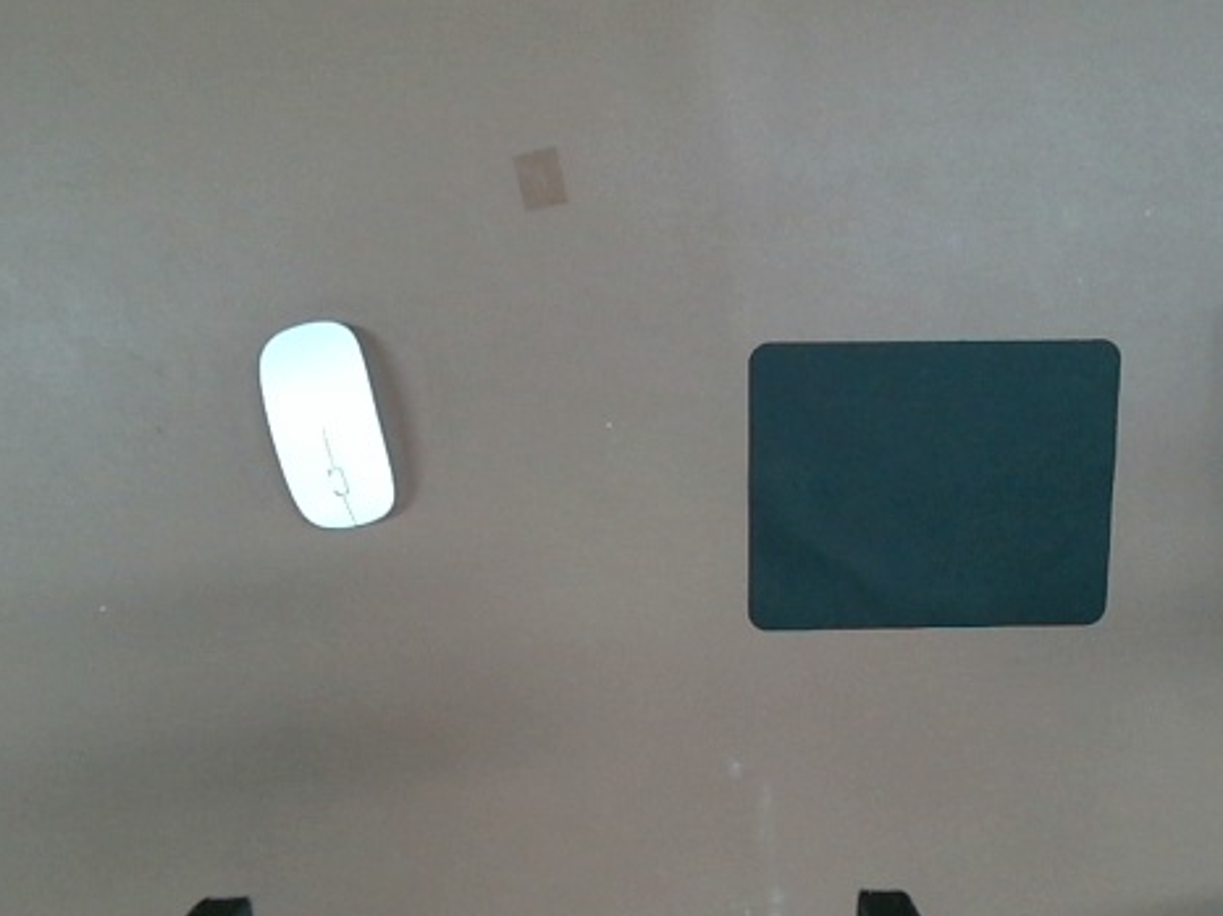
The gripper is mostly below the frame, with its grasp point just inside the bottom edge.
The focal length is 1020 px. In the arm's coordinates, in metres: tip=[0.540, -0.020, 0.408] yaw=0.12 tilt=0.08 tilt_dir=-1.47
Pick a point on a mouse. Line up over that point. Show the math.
Mouse: at (316, 384)
Spot straight below the gripper: (608, 513)
Offset right in the picture: about -0.158 m
Offset up in the picture: about 0.075 m
Picture right, in the arm's axes = (cos(yaw), sin(yaw)) = (cos(0.12), sin(0.12)) = (0.993, 0.120)
Picture up, in the arm's axes = (-sin(yaw), cos(yaw)) = (-0.120, 0.993)
Move = offset right * picture right + offset up * picture up = -0.158 * (0.993, 0.120) + 0.075 * (-0.120, 0.993) = (-0.166, 0.056) m
New position = tip + move = (0.540, -0.020) + (-0.166, 0.056) = (0.374, 0.036) m
Length of the move = sqrt((-0.166)^2 + 0.056^2) = 0.175 m
Lined up before moving (within 0.02 m)? 0.175 >= 0.02, so no
